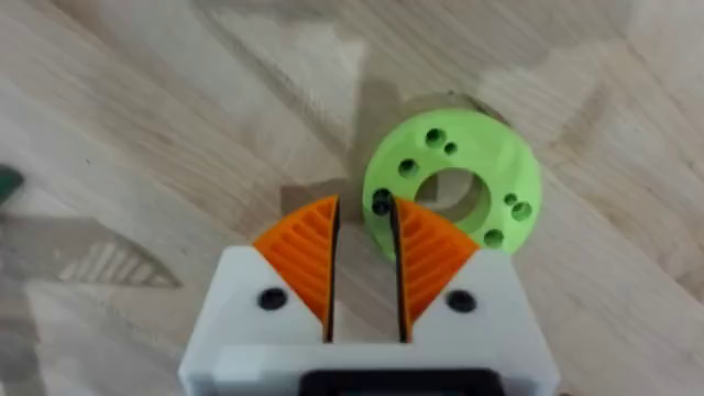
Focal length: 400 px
Which is the more faraway one, the surface at column 134, row 44 or the surface at column 660, row 371? The surface at column 660, row 371.
distance camera the surface at column 553, row 79
Measure in inches. 7.8in.
How far is it from the surface at column 399, row 111 over to the surface at column 553, row 79 in inches? 3.0in.
